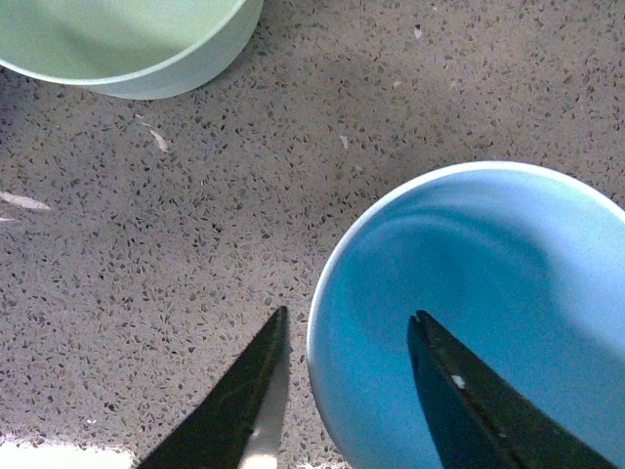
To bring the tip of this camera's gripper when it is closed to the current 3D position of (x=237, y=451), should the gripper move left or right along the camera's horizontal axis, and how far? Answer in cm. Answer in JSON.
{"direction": "left", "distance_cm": 2.0}

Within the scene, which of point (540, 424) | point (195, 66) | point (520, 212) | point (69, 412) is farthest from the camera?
point (69, 412)

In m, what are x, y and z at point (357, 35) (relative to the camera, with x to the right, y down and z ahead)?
(0.020, -0.088, 0.168)

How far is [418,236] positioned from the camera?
15.9cm

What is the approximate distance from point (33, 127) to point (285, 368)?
15.8 centimetres

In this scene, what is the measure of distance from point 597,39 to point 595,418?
16.1 centimetres

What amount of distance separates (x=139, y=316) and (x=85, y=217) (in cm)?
4.8

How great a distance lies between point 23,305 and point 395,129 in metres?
0.175

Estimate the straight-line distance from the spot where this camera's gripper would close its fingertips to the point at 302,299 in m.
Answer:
0.063

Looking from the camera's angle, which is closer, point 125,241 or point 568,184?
point 568,184

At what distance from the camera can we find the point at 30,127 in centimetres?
16.6

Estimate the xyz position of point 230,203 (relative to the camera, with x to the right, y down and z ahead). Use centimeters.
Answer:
(-3.4, -1.5, 16.5)

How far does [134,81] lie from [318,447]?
0.154 m

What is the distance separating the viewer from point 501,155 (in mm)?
166

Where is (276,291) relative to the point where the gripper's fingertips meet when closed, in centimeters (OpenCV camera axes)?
(-2.4, 0.0, 6.2)

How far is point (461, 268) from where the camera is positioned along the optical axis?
15.5cm

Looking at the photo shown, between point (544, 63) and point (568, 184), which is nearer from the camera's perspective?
point (568, 184)

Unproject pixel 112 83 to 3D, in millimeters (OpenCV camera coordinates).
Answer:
(-61, -48, 118)

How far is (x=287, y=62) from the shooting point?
0.167 metres

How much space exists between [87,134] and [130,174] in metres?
0.026

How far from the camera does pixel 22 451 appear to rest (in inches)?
6.38

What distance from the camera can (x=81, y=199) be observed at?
0.165 m

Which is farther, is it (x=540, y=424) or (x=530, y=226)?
(x=530, y=226)

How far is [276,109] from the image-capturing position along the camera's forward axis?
166mm

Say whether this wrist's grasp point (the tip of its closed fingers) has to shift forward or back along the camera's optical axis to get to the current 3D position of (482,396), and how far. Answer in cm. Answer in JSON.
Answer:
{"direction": "back", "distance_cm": 3.3}

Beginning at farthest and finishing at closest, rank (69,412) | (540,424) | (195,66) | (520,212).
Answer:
(69,412)
(195,66)
(520,212)
(540,424)

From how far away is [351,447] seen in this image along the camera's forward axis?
80 millimetres
